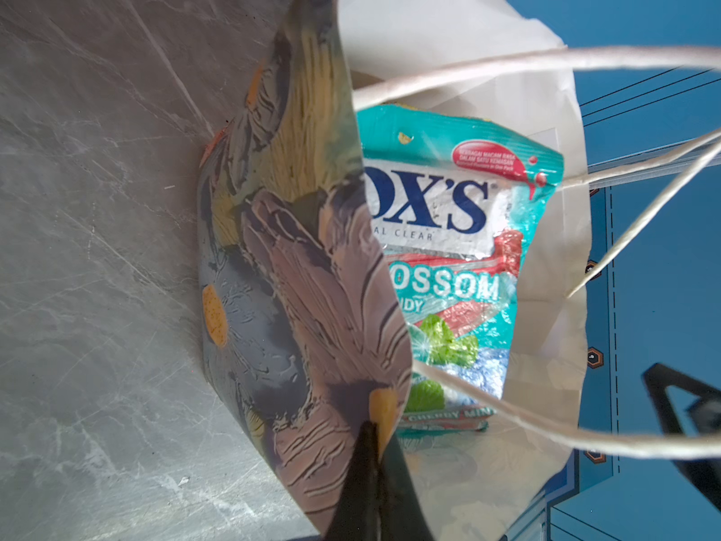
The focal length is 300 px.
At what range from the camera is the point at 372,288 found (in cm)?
8.1

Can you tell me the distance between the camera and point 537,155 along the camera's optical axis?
13.5 cm

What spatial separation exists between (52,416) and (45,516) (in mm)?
64

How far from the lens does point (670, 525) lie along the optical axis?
0.609m

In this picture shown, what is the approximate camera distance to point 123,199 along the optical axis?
25.9 cm

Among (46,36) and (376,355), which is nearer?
(376,355)

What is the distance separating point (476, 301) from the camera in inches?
5.77

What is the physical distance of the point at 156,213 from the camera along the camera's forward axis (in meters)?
0.271

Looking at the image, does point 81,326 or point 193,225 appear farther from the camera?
point 193,225

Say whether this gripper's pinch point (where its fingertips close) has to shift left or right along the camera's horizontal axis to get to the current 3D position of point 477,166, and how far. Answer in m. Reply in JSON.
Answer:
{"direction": "right", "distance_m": 0.047}

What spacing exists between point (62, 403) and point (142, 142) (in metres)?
0.196

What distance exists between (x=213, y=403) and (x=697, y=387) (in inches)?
14.54

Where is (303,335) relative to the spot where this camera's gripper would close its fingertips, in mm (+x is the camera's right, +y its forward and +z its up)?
(-28, 20, 27)

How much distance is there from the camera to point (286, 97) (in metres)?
0.096

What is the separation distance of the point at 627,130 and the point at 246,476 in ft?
2.851

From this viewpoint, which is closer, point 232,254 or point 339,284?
point 339,284

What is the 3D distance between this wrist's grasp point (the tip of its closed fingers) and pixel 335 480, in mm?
25

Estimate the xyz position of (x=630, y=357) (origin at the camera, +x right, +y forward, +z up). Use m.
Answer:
(0.677, 0.710, -0.204)

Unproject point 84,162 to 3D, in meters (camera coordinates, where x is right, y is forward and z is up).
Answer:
(-0.209, 0.245, 0.077)

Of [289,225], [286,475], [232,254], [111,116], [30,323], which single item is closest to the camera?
[289,225]

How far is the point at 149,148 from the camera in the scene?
0.269m

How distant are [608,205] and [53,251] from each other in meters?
1.056

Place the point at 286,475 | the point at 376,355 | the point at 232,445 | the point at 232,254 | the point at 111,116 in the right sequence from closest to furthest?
1. the point at 376,355
2. the point at 286,475
3. the point at 232,254
4. the point at 111,116
5. the point at 232,445

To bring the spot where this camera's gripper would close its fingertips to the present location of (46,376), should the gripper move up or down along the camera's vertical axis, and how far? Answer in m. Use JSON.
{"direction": "down", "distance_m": 0.021}

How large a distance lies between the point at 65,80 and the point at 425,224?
0.961ft

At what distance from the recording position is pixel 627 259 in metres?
0.731

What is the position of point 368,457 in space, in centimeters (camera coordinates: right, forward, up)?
(0.2, 7.8, -4.5)
